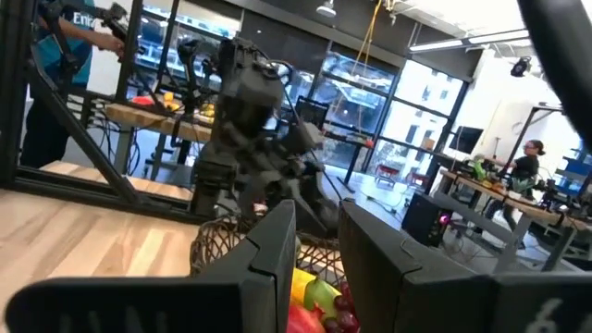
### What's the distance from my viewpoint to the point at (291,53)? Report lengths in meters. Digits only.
4.41

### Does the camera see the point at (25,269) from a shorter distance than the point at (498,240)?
Yes

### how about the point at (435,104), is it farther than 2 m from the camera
Yes

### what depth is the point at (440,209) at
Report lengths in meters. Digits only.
3.14

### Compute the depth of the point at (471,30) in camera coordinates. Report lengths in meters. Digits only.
4.14

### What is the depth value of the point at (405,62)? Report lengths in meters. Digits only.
4.64

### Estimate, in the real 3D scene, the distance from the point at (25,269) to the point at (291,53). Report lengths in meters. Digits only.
4.40

